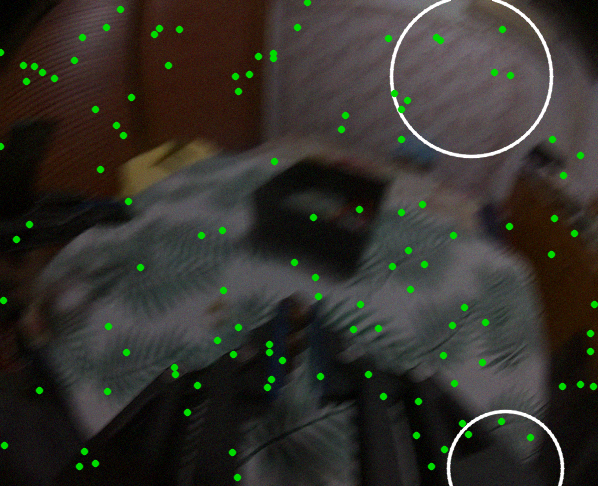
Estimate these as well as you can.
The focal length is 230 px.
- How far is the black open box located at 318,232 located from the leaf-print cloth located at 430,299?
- 5.3 inches
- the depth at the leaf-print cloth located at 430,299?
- 8.1 inches
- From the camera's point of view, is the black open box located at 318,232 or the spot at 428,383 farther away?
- the black open box located at 318,232
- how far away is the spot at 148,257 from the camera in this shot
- 9.3 inches
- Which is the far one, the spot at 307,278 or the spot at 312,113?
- the spot at 312,113
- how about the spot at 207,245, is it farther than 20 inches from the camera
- no
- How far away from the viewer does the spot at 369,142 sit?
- 73.6 inches
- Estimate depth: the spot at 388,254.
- 10.0 inches
